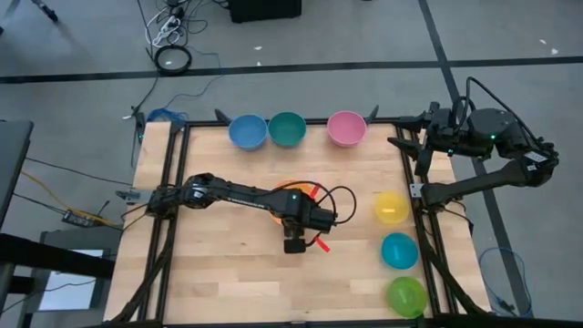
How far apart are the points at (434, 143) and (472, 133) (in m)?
0.076
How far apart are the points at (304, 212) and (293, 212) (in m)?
0.058
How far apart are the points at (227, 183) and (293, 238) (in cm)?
26.6
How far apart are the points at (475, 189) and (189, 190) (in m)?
0.803
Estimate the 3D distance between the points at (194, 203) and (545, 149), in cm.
82.9
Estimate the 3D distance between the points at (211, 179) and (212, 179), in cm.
0.7
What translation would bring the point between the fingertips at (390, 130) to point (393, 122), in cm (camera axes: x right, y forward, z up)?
1.1, 0.6, 2.1
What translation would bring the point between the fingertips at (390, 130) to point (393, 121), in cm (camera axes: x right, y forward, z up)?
1.0, 0.5, 2.3
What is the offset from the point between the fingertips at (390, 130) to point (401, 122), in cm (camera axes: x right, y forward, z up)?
2.6, -0.2, 2.0
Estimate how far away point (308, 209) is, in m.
0.713
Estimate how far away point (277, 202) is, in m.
0.671
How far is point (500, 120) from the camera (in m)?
0.544
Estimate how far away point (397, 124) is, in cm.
70.8
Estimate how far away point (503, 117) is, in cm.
54.5
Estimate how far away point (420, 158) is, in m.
0.612
